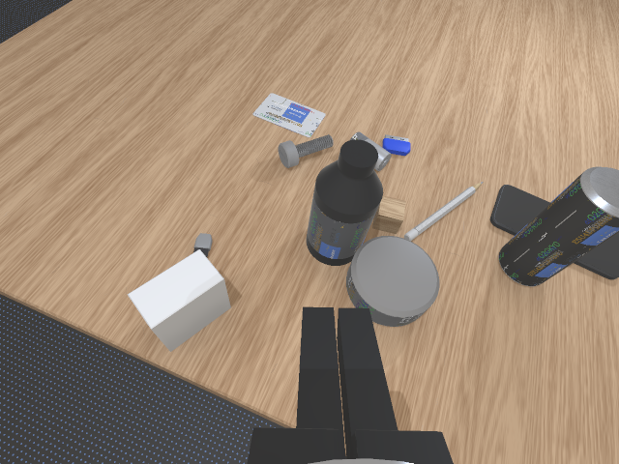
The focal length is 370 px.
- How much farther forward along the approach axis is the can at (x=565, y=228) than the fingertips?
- 167 millimetres
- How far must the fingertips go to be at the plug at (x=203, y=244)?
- 250 millimetres
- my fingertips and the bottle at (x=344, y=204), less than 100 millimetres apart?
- no
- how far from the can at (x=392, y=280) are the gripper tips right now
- 198 millimetres
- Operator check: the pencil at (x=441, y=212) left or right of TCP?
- right
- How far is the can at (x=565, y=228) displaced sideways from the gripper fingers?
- right by 206 millimetres
